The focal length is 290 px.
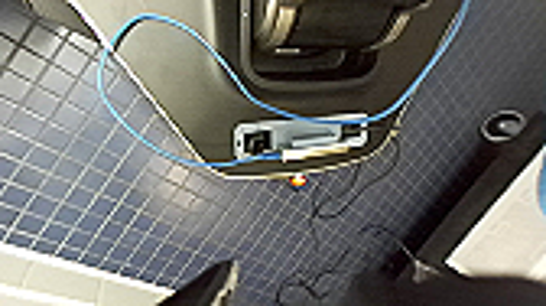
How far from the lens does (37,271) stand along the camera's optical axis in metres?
0.639

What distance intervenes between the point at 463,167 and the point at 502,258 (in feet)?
1.464

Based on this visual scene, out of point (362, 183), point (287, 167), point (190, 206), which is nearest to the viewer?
point (287, 167)

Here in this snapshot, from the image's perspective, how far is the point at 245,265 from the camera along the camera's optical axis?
0.937 m

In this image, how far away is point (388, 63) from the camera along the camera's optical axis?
18.00 inches

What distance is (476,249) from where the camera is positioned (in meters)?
0.943

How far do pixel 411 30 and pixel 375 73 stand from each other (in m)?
0.107

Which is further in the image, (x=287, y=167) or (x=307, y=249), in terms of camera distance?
(x=307, y=249)

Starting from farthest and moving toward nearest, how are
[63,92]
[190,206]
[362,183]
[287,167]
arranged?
[362,183] → [190,206] → [63,92] → [287,167]

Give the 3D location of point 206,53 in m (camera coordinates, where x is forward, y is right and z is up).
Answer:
(0.353, -0.076, 0.129)

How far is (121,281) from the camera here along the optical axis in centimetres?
77.5

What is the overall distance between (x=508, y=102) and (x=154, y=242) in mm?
1414

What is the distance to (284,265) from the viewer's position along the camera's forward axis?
1.021 m

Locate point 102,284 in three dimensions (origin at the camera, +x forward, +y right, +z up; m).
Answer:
(0.717, -0.413, -0.308)

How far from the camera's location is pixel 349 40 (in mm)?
348

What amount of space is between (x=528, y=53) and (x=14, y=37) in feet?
5.164

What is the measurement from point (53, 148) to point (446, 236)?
3.926ft

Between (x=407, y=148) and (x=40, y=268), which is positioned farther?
(x=407, y=148)

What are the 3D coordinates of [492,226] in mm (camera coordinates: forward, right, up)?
(938, 722, -213)

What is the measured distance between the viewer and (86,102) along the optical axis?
609 millimetres

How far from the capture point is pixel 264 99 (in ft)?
1.302

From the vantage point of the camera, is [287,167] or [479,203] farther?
[479,203]

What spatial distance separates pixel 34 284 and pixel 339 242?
0.898 m
